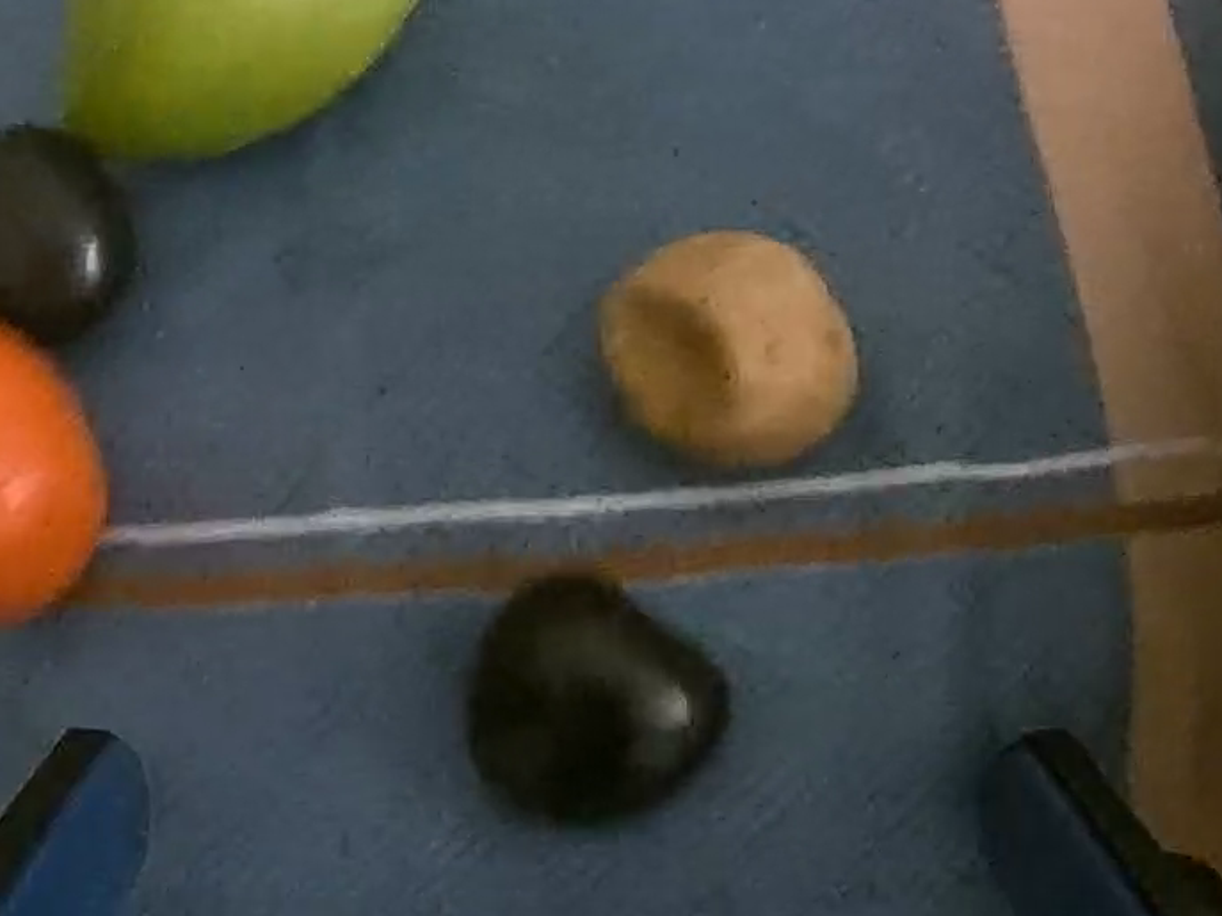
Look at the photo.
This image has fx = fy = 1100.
From the camera's view, a person staring at the dark fruit at pixel (29,233) hears 'look at the tan fruit at pixel (728,349)'. Which way do they turn, left or right? right
Which way would a fan aimed from the dark fruit at pixel (29,233) at the black fruit at pixel (594,699) push the air, left or right as seen by the camera? right
Which is safer from a crop that removes the top part of the photo, the black fruit at pixel (594,699) or the dark fruit at pixel (29,233)? the black fruit
